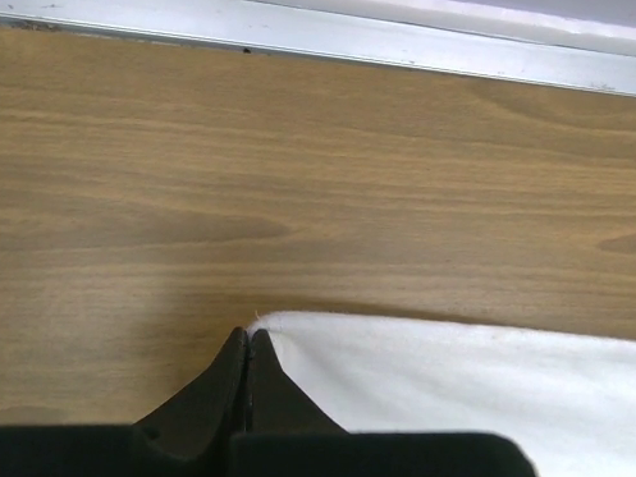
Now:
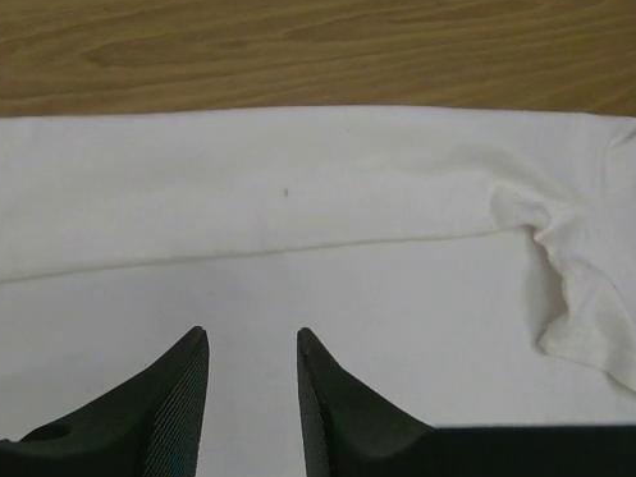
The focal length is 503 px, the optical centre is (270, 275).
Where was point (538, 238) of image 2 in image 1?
out of view
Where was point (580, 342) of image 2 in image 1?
out of view
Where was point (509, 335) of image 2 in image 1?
out of view
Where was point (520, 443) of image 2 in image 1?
on the gripper
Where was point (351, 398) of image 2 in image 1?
on the gripper
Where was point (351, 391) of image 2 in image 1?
on the gripper
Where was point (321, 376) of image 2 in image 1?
on the gripper
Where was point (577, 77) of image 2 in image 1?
out of view
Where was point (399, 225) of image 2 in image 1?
out of view
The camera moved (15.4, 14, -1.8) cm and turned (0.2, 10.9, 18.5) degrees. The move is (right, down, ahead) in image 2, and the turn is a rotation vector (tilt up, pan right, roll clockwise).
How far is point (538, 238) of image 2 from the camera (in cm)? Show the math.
Same point in image 1: out of view, so can't triangulate
Depth by eye ≈ 33.5 cm
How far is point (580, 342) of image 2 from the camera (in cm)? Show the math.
Same point in image 1: out of view, so can't triangulate
Depth by eye ≈ 33.9 cm
